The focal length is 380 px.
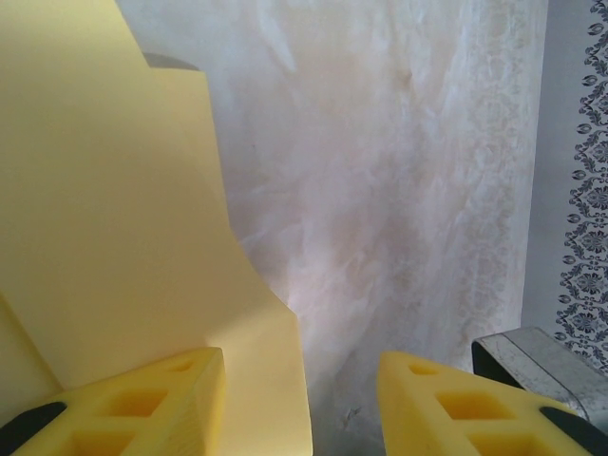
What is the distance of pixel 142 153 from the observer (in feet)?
0.266

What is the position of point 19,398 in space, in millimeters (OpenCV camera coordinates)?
(-51, 31, 67)

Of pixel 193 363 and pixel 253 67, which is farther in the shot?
pixel 253 67

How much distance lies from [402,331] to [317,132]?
4.87 inches

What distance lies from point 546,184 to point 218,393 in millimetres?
559

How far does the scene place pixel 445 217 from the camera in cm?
23.2

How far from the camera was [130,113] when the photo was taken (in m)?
0.078

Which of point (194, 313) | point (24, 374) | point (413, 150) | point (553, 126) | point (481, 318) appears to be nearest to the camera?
point (24, 374)

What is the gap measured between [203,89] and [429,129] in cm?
14.6

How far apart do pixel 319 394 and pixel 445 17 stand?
0.661 feet

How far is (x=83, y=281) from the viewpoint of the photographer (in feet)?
0.243

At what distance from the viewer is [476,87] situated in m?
0.256

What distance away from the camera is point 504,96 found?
0.319 meters

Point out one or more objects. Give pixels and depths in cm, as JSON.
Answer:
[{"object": "paper", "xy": [104, 218], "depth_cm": 7.6}, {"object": "metal rail", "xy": [537, 356], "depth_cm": 11.5}]

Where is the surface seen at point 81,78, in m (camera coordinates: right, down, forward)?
(-0.041, -0.029, 0.070)

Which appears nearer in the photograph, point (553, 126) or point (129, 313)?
point (129, 313)

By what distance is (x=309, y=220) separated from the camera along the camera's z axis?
0.128 metres

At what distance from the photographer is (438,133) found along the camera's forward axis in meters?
0.210
